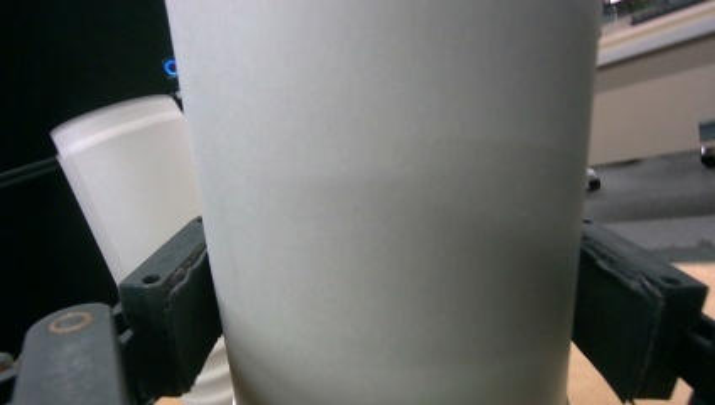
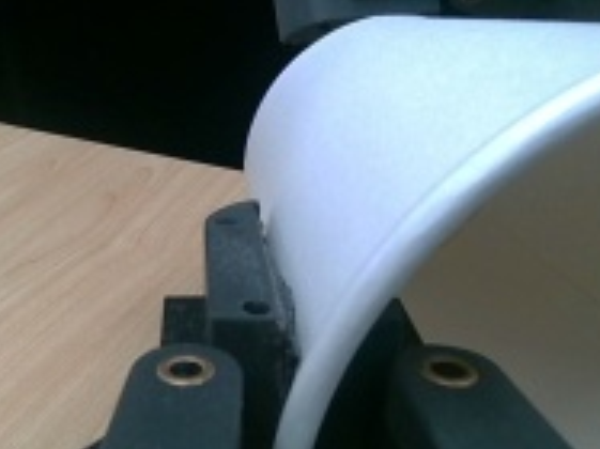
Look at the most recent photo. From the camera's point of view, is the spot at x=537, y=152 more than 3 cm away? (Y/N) Y.
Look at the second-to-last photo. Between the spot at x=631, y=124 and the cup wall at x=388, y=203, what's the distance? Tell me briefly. I'd say 150.5 cm.
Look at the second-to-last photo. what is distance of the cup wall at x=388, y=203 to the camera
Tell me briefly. Maybe 5.1 cm.
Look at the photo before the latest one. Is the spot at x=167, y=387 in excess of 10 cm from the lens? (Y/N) N.
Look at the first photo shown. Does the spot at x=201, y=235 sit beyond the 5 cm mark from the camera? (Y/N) Y.
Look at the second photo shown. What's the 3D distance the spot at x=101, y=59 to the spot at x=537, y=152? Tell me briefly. Roughly 115.5 cm.
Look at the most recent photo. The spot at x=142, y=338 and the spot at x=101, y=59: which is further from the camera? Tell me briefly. It's the spot at x=101, y=59.
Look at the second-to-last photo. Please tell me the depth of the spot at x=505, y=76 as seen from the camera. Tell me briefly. Maybe 4.8 cm.
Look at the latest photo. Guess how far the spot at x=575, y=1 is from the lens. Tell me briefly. Close to 18.0 cm.
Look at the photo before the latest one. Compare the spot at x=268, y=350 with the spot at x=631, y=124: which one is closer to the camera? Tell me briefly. That would be the spot at x=268, y=350.
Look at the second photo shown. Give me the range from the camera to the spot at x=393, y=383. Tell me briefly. Approximately 7.5 cm.
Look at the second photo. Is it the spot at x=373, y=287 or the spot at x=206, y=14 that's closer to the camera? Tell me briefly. Going with the spot at x=373, y=287.
